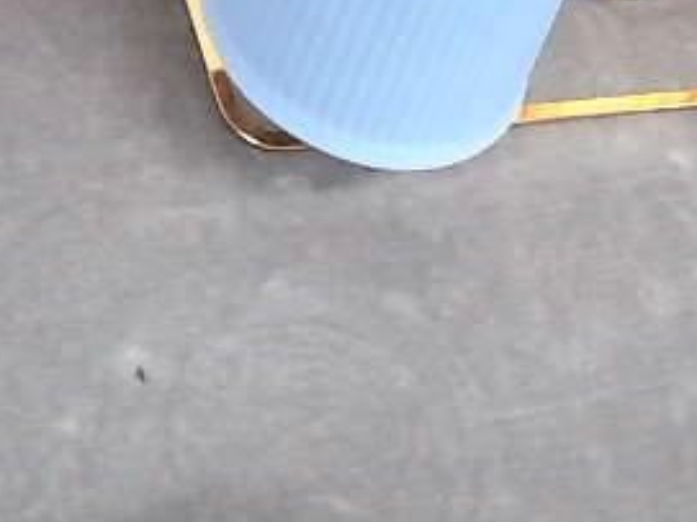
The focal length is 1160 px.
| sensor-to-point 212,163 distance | 319 millimetres. |
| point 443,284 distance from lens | 319 millimetres. |
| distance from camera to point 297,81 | 268 millimetres. |
